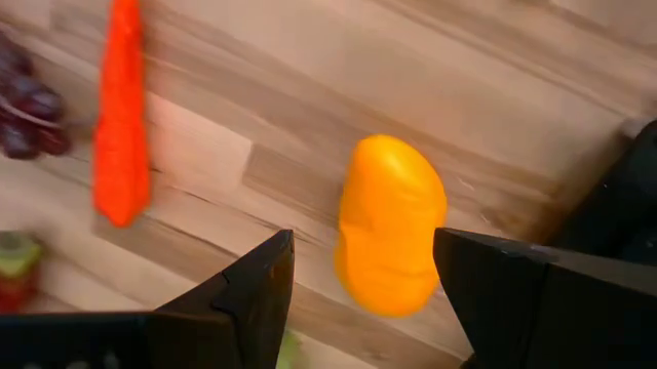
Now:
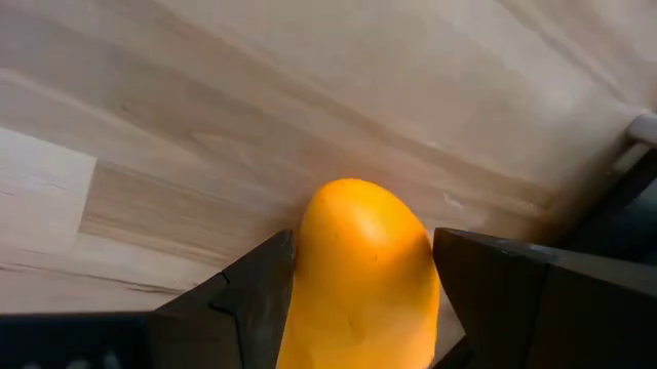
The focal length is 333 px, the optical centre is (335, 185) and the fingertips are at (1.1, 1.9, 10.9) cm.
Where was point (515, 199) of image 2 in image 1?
[521, 185]
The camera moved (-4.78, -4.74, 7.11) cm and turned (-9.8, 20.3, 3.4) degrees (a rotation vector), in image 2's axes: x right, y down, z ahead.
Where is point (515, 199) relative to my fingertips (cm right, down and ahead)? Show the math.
Match in image 1: (521, 185)
Lens distortion: small
With the camera's turn undone = (521, 185) rotated by (9.8, -20.3, -3.4) degrees = (387, 124)
Shift in x = 387 - 515 = -128 px
Pixels from centre = 387 - 335 = 52 px
Depth = (focal length * move right - pixels from centre * move ahead) / shift = (333 * (-4.78) - 52 * 7.11) / (-128) = (-1591.74 - 369.72) / (-128) = -1961.46 / (-128) = 15.3 cm
Right of the camera = (x - centre x) * depth / focal length = (515 - 335) * 15.3 / 333 = 8.3 cm
Down from the camera = (y - centre y) * depth / focal length = (199 - 185) * 15.3 / 333 = 0.6 cm
Offset = (right, down, depth) - fingertips = (8.3, 0.6, 15.3) - (1.1, 1.9, 10.9) = (7.2, -1.3, 4.4) cm
Between the fingers? no
